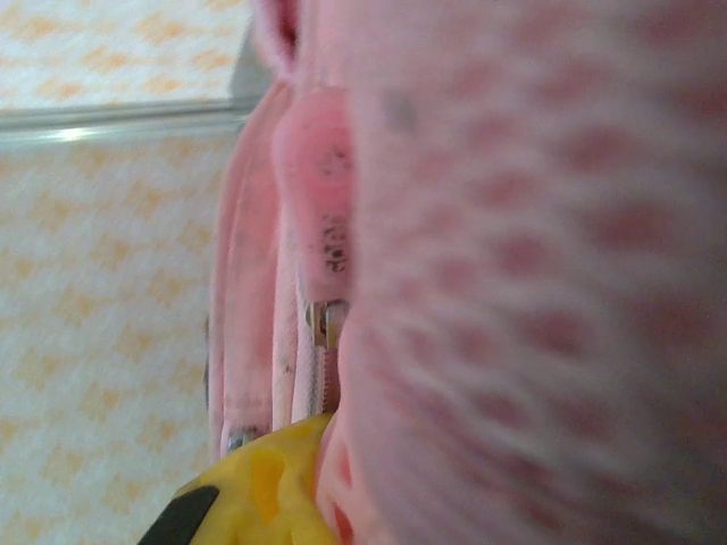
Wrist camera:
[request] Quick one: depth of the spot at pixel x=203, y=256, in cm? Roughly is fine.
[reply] roughly 72 centimetres
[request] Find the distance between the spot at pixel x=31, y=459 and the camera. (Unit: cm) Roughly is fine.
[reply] roughly 61 centimetres
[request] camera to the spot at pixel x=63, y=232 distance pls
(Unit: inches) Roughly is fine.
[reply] roughly 25 inches
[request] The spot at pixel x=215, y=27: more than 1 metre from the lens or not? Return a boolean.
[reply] false
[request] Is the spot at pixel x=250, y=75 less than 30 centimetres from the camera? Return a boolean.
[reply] false
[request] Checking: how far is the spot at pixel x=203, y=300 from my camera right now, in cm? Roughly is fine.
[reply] roughly 72 centimetres
